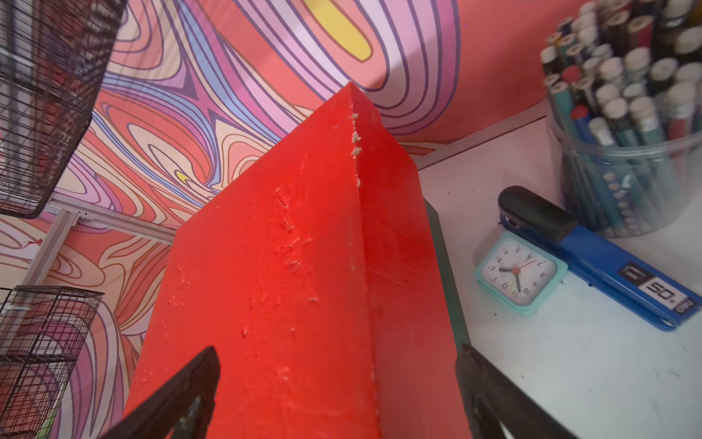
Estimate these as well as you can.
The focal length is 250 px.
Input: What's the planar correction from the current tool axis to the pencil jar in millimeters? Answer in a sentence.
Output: Along its own axes, the gripper should go toward the pencil jar by 196 millimetres right and 31 millimetres up.
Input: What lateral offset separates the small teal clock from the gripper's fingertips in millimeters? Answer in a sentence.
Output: Measured left/right from the fingertips, the small teal clock sits 180 millimetres right.
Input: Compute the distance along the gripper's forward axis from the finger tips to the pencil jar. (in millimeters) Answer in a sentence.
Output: Ignoring sideways offset, the pencil jar is ahead of the fingertips along the approach axis by 97 millimetres.
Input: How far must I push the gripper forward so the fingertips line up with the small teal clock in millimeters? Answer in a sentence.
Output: Measured along the approach axis, the fingertips are short of the small teal clock by 139 millimetres.
